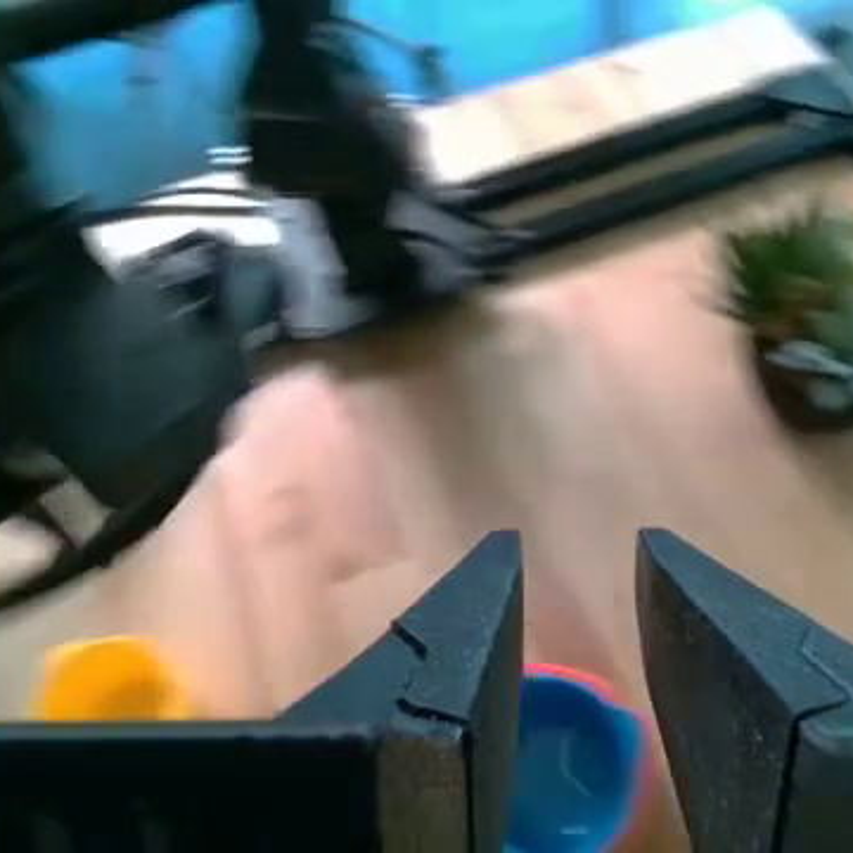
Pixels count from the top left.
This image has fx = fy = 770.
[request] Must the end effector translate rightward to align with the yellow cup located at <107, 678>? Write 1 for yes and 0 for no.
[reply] 0
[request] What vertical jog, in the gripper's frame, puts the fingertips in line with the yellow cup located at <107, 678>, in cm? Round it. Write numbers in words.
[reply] twenty centimetres down
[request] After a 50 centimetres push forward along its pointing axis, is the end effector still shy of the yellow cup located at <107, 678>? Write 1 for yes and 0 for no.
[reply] 0
